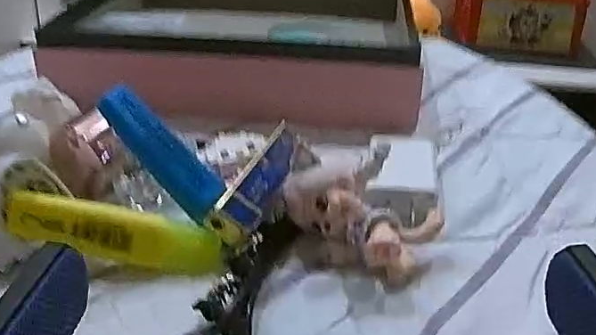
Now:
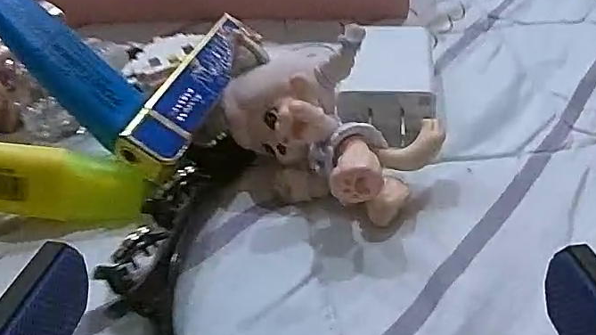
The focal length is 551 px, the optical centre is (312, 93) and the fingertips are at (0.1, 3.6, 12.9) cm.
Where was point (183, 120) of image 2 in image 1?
[257, 201]
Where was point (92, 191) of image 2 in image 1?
[183, 247]
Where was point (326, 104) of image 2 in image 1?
[361, 196]
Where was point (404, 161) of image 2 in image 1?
[413, 239]
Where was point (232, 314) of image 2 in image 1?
out of view
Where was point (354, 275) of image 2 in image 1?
[377, 315]
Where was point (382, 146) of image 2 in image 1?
[399, 227]
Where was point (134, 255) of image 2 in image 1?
[224, 294]
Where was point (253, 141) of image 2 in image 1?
[305, 219]
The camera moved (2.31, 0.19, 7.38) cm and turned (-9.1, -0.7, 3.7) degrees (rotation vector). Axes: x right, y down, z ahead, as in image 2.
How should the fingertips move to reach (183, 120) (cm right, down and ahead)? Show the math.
Match in image 1: (257, 201)
Lens distortion: small
Corrected for the turn = (257, 201) rotated by (9.1, 0.7, -3.7) degrees = (269, 115)
Disparity in x = 269 − 183 = 86 px
Pixels from centre = 269 − 312 = -43 px
Depth = (focal length × move right − pixels from centre × move ahead) / disparity = (551 × 2.31 − (-43) × 7.38) / 86 = (1272.81 − (-317.34)) / 86 = 1590.15 / 86 = 18.5 cm
Right of the camera = (x − centre x) × depth / focal length = (183 − 312) × 18.5 / 551 = -4.3 cm
Down from the camera = (y − centre y) × depth / focal length = (120 − 93) × 18.5 / 551 = 0.9 cm
From the fingertips = (right, down, depth) − fingertips = (-4.3, 0.9, 18.5) − (0.1, 3.6, 12.9) = (-4.4, -2.7, 5.6) cm
Between the fingers? no
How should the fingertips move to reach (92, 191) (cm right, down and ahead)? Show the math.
Match in image 1: (183, 247)
Lens distortion: too large to triangulate
Depth ≈ 17.8 cm
Right of the camera ≈ -7.6 cm
Down from the camera ≈ 3.4 cm
From the fingertips = (right, down, depth) − fingertips = (-7.6, 3.4, 17.8) − (0.1, 3.6, 12.9) = (-7.7, -0.2, 4.9) cm
Between the fingers? no
